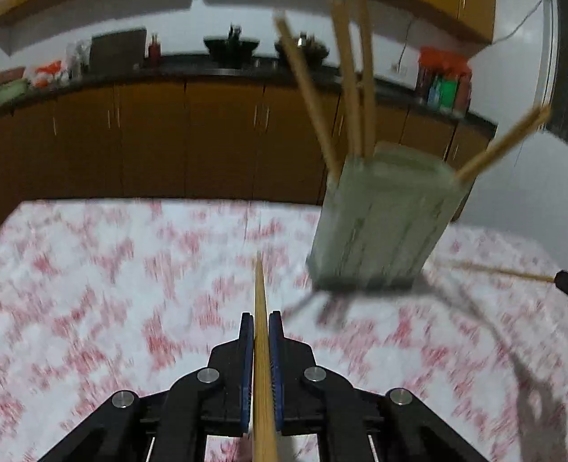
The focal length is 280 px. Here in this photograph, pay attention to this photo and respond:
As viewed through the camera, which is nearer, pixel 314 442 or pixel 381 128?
pixel 314 442

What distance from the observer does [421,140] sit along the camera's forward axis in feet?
4.736

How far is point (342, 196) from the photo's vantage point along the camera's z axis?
22.5cm

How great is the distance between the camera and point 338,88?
48.91 inches

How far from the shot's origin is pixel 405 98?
1452 mm

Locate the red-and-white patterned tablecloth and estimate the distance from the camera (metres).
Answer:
(83, 274), 0.239 metres

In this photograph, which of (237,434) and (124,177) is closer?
(237,434)

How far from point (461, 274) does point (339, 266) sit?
0.770 feet

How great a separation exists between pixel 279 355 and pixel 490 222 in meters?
2.014

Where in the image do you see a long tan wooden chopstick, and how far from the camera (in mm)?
[263, 377], 83 mm

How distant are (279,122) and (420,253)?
1.195m

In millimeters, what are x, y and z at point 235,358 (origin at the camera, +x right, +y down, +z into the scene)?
(-16, 43, 86)

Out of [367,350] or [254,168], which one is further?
[254,168]

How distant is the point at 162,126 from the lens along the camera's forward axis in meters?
1.225

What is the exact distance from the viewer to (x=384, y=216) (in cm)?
23.3

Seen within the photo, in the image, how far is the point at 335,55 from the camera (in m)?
1.609

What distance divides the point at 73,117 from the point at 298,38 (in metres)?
1.290

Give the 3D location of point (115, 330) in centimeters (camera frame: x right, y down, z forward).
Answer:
(-14.7, 8.5, 19.9)

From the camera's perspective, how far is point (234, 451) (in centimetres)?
14.2
